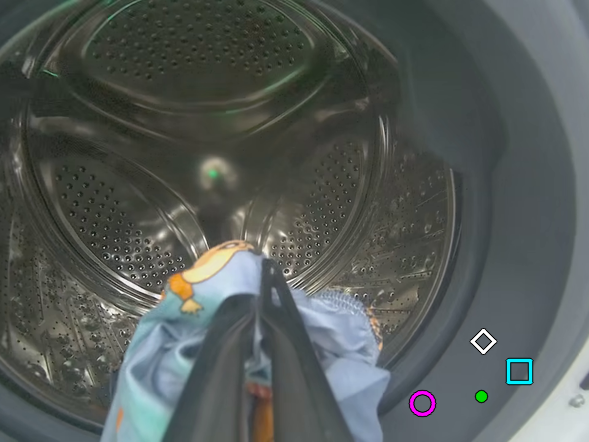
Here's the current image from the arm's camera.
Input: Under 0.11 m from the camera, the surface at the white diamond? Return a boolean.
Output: False
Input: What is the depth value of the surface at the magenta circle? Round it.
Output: Close to 0.21 m.
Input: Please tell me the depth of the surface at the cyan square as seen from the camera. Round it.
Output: About 0.16 m from the camera.
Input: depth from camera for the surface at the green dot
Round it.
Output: Somewhere near 0.18 m.
